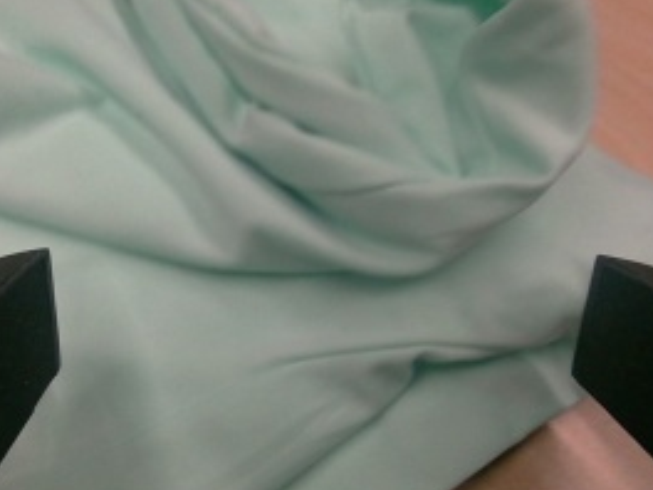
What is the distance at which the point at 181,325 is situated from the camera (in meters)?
0.09

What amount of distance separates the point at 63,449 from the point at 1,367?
0.064 feet

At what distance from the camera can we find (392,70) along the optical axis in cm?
12.0

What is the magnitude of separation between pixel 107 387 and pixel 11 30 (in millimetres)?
87

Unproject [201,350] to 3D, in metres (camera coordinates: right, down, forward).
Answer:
(-0.020, 0.017, 0.084)

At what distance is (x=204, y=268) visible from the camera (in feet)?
0.30

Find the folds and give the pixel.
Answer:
(233,179)

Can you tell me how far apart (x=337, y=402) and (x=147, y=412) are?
0.03 meters

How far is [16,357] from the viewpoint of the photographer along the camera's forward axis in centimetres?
6.9

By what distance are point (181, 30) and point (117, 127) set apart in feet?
0.09

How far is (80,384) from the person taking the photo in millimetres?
82

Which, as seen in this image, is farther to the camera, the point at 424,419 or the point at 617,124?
the point at 617,124

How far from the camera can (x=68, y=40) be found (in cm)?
11.3

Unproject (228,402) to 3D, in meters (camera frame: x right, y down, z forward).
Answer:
(-0.015, 0.024, 0.081)

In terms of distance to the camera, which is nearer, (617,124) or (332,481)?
(332,481)

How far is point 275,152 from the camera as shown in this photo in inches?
3.89

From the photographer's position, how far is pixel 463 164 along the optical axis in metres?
0.10

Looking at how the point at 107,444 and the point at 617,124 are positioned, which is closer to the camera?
the point at 107,444
